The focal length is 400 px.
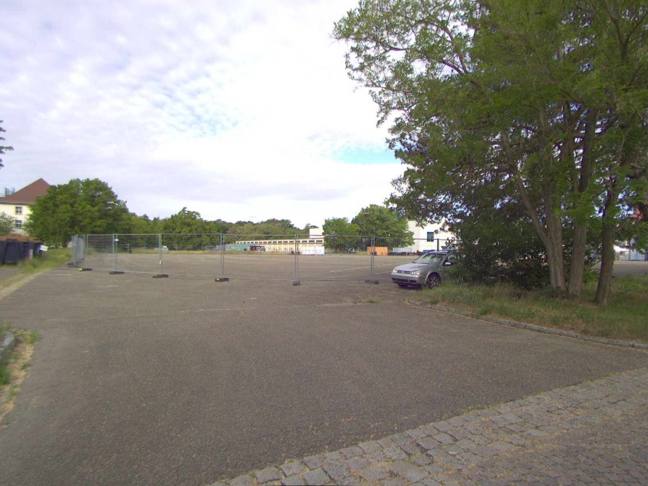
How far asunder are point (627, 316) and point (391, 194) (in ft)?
21.7

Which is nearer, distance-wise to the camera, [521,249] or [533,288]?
[533,288]

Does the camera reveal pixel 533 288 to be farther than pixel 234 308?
Yes

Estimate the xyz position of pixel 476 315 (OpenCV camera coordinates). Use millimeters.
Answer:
(3526, 1627, 9363)

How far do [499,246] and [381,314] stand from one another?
4.80 meters

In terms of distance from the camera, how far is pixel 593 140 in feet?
21.5

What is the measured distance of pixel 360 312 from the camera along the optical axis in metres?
9.21

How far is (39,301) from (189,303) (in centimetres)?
378

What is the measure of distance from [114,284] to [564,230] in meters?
15.0

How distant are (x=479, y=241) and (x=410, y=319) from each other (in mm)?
4464

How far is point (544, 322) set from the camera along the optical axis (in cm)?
816

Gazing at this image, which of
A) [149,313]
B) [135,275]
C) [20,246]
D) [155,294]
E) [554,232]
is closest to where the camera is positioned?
[149,313]

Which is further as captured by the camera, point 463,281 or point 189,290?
point 189,290

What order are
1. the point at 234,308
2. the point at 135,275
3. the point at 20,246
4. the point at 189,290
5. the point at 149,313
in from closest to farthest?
the point at 149,313, the point at 234,308, the point at 189,290, the point at 135,275, the point at 20,246

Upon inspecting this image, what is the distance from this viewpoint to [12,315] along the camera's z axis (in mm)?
8030

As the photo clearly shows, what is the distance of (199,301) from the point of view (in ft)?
34.8

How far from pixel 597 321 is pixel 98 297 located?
11944 mm

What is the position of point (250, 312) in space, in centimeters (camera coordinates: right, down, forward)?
(-167, 149, 892)

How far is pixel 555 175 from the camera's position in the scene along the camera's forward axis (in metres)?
8.78

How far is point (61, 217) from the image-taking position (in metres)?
65.5

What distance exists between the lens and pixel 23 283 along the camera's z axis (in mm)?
14131

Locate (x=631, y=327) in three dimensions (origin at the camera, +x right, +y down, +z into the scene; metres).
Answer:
(5.68, 1.50, 7.54)

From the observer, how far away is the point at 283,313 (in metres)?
8.92
